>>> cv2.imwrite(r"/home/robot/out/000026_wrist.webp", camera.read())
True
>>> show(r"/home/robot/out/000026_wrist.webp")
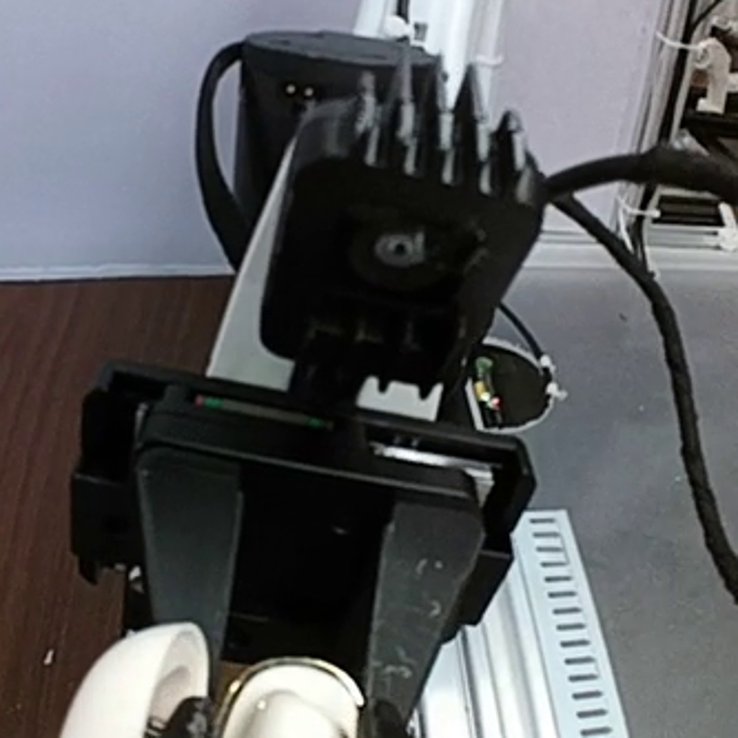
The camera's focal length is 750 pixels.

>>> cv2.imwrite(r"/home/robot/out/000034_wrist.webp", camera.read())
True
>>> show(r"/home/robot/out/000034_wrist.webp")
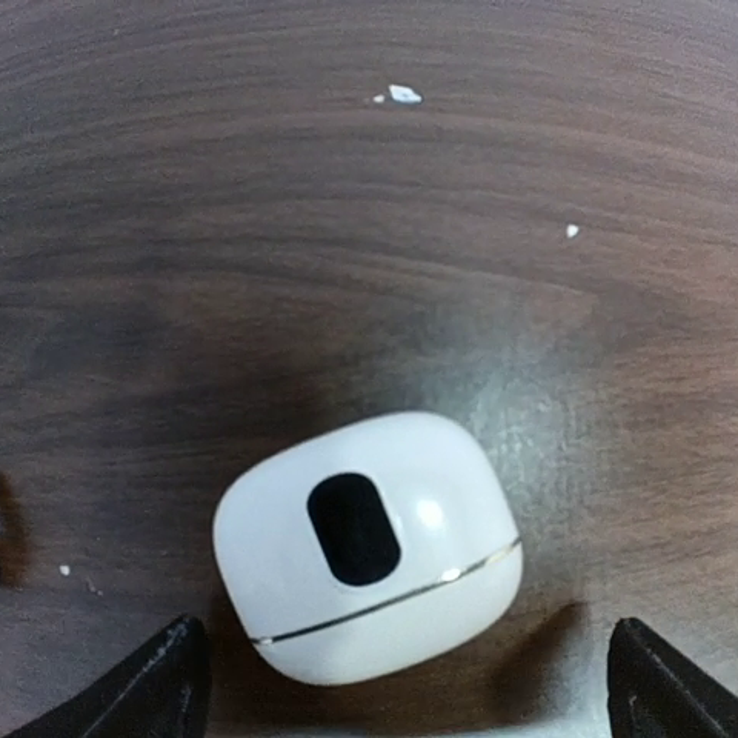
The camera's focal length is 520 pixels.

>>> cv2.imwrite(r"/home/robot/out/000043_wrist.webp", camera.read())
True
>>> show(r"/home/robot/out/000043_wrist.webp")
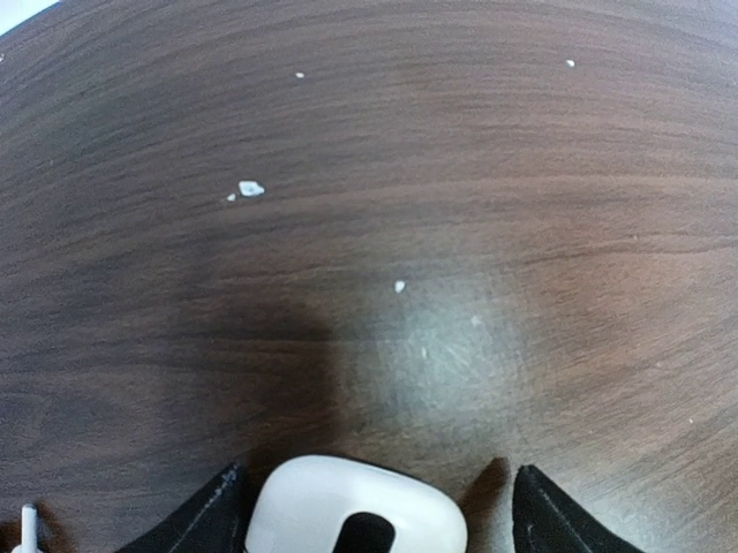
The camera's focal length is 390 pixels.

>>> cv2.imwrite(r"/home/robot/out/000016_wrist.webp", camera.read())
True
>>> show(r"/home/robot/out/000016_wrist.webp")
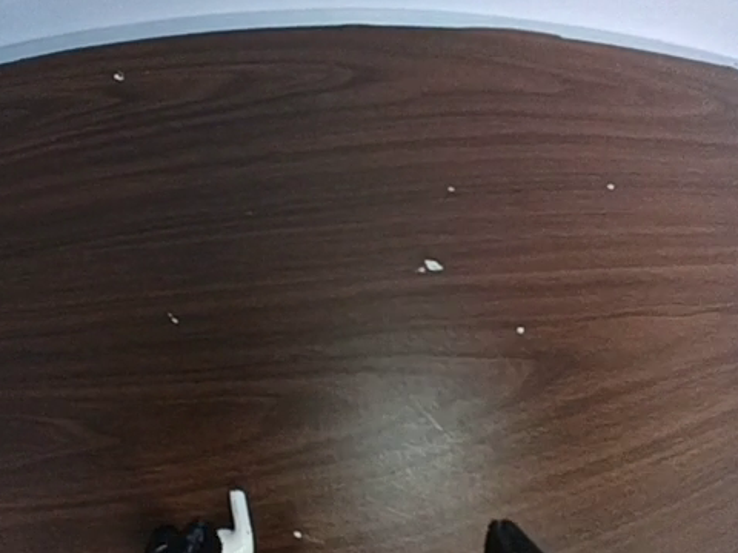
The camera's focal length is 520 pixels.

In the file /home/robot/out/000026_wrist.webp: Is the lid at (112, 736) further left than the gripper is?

yes

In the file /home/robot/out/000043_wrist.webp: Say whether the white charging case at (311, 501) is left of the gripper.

yes

